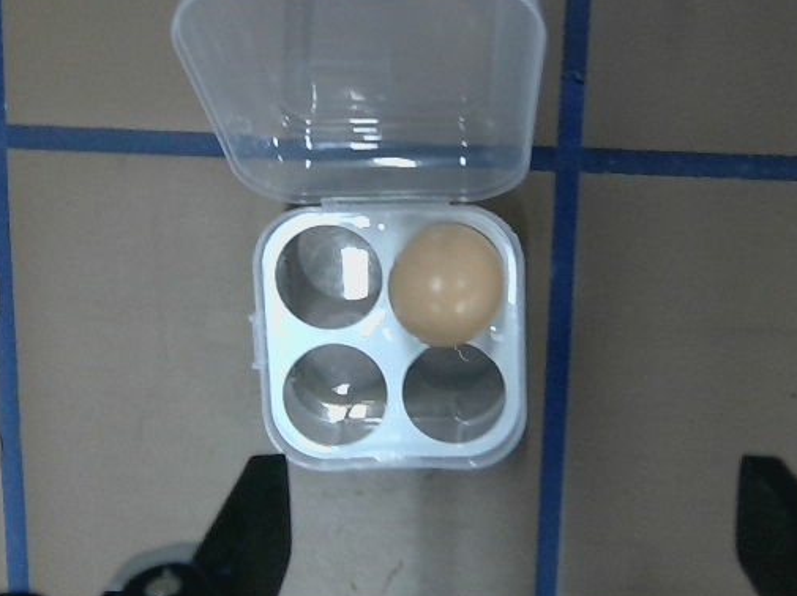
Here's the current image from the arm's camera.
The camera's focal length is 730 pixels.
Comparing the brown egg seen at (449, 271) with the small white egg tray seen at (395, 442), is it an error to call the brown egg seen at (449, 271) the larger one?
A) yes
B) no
A
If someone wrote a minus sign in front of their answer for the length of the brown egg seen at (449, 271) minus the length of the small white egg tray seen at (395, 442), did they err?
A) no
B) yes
A
